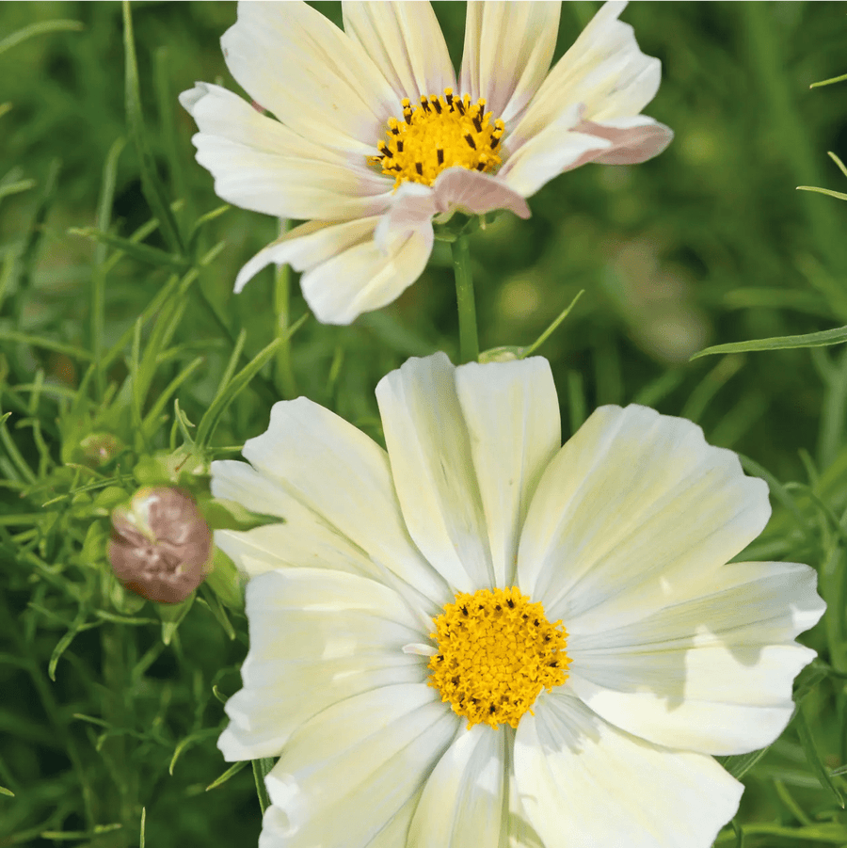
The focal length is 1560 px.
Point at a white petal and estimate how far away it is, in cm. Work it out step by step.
Location: (705, 659)
Endpoints: (588, 704), (822, 614)
Size in pixels = sqrt((822 - 588)^2 + (704 - 614)^2) = 251 px
Real size: about 2.8 cm
Depth = focal length * real size / size in pixels = 1560 * 2.8 / 251 = 17.4 cm
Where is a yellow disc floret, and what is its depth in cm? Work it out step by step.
Location: (497, 656)
Endpoints: (454, 711), (540, 605)
Size in pixels = sqrt((540 - 454)^2 + (711 - 605)^2) = 136 px
Real size: about 1.6 cm
Depth = focal length * real size / size in pixels = 1560 * 1.6 / 136 = 18.4 cm
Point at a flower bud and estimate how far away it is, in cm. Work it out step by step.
Location: (160, 544)
Endpoints: (154, 488), (166, 602)
Size in pixels = sqrt((166 - 154)^2 + (602 - 488)^2) = 115 px
Real size: about 1.2 cm
Depth = focal length * real size / size in pixels = 1560 * 1.2 / 115 = 16.3 cm
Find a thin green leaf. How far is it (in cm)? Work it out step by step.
Location: (132, 248)
Endpoints: (71, 228), (187, 266)
Size in pixels = sqrt((187 - 71)^2 + (266 - 228)^2) = 122 px
Real size: about 1.6 cm
Depth = focal length * real size / size in pixels = 1560 * 1.6 / 122 = 20.5 cm
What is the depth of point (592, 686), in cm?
18.4
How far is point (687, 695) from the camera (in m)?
0.177
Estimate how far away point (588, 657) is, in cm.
18.6
